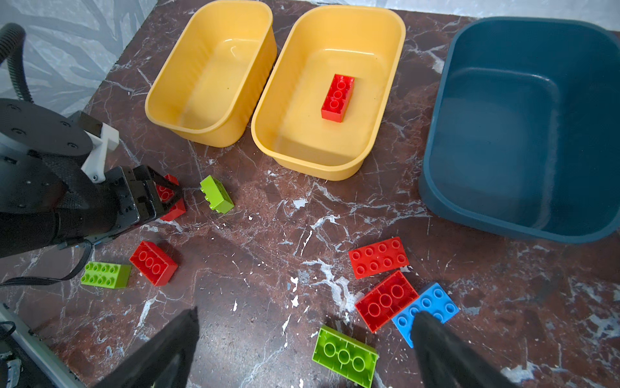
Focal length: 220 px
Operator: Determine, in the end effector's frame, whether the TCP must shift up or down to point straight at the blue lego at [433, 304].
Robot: To aim directly at the blue lego at [433, 304], the end effector must shift, in its own frame, down.
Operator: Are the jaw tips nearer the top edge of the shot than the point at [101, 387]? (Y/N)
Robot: Y.
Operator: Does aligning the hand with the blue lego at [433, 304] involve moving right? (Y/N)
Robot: Y.
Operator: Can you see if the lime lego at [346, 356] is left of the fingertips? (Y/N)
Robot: N.
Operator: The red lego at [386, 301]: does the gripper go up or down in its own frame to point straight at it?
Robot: To aim directly at the red lego at [386, 301], the end effector must shift, in its own frame, down.
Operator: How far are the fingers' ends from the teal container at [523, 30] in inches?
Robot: Close to 15.7 inches.
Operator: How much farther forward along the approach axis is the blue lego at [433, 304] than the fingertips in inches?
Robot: Roughly 3.9 inches.
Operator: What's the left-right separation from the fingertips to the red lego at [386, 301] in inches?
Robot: Looks like 3.9 inches right.
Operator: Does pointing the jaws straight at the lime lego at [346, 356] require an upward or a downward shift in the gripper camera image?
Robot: I'd say down.
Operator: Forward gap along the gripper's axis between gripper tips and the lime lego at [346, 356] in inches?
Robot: About 3.1 inches, forward only.
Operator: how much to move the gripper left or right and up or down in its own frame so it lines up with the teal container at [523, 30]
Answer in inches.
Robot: Move the gripper 10.7 inches right and 5.3 inches up.
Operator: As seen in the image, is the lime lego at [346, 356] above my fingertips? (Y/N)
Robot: N.
